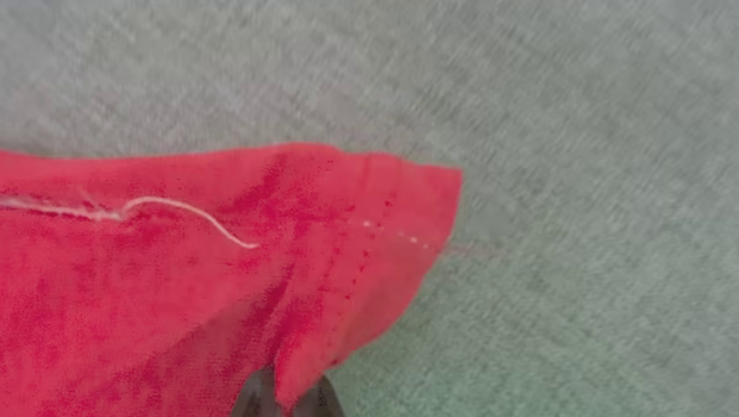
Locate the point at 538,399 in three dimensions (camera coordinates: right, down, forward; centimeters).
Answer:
(3.0, 3.5, 10.9)

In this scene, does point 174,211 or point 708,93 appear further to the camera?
point 708,93

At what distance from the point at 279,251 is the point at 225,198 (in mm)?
13

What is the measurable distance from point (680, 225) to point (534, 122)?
3.5cm

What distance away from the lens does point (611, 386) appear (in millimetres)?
113

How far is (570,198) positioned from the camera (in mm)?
123

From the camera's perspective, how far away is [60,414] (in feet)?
0.290

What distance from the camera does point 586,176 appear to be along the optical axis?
0.410ft

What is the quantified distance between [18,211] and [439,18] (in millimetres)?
91

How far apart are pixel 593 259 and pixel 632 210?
1.4 centimetres

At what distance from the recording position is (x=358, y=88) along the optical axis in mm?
121

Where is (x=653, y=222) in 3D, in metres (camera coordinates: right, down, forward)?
(0.055, 0.003, 0.125)

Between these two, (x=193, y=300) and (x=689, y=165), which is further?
(x=689, y=165)

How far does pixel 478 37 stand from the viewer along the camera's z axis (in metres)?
0.130

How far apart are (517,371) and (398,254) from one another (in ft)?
0.102

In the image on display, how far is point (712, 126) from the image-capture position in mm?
136

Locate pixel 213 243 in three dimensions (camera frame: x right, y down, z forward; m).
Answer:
(-0.027, 0.006, 0.101)

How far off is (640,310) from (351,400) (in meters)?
0.058

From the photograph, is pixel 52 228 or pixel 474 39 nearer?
pixel 52 228

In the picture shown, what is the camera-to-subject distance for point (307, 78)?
11.9cm

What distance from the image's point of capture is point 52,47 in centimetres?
11.1
